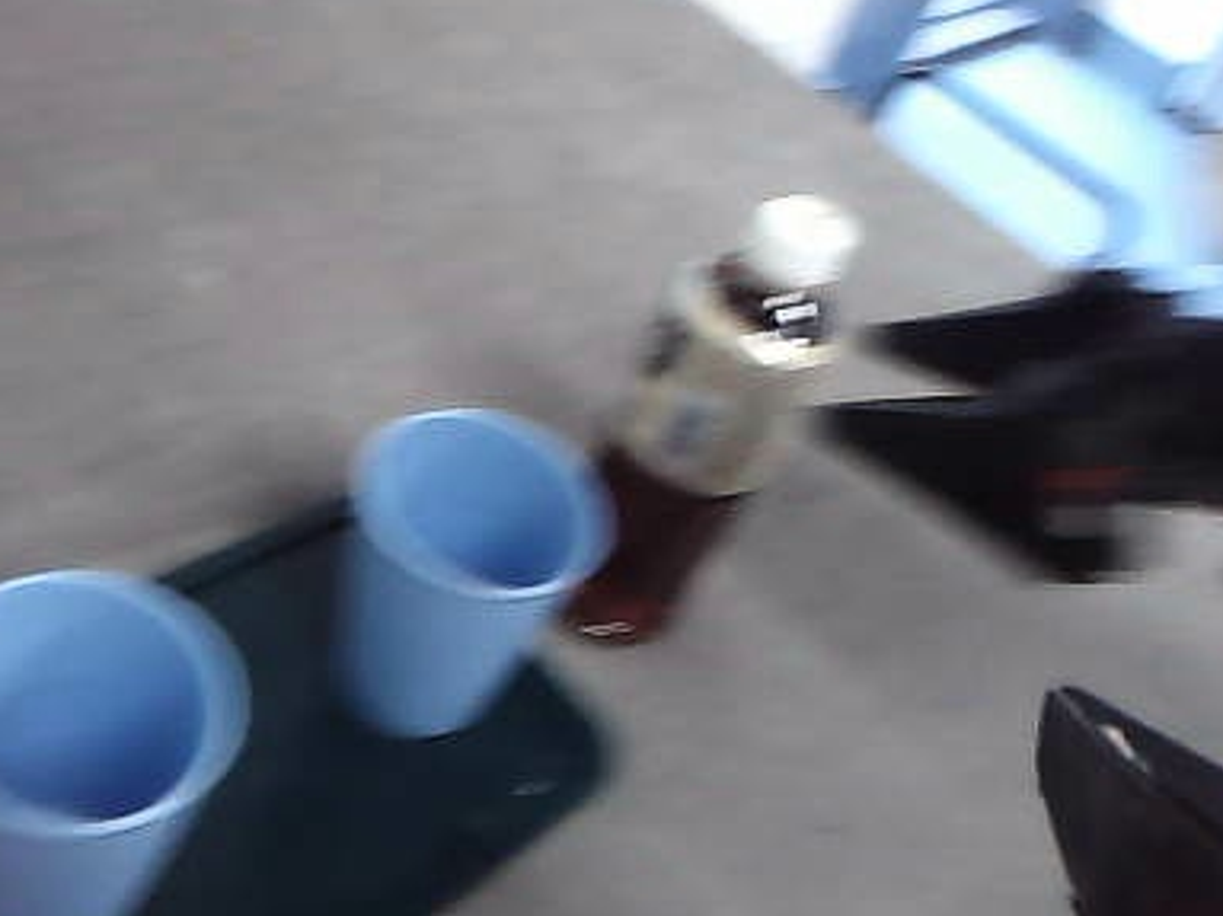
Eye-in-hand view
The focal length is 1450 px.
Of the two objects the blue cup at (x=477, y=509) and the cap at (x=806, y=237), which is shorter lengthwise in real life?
the cap

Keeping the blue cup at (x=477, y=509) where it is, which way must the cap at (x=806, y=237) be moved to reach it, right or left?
left

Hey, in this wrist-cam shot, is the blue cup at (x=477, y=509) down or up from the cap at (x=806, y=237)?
down

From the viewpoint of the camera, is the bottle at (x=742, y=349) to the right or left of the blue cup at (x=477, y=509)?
right

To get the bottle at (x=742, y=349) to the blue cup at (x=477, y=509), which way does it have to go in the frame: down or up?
down

